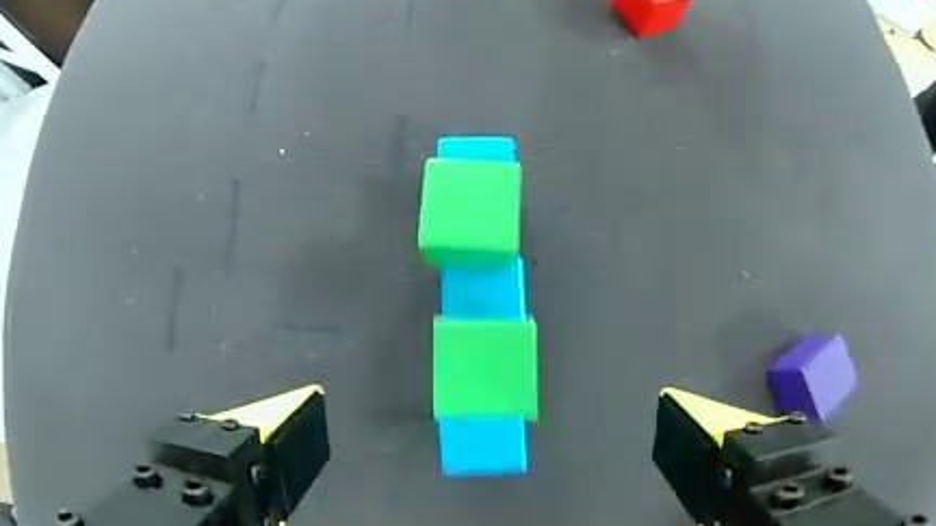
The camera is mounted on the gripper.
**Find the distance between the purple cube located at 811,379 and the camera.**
0.155 meters.

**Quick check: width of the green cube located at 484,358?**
0.030 meters.

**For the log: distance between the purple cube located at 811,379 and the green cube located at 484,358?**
0.147 meters.

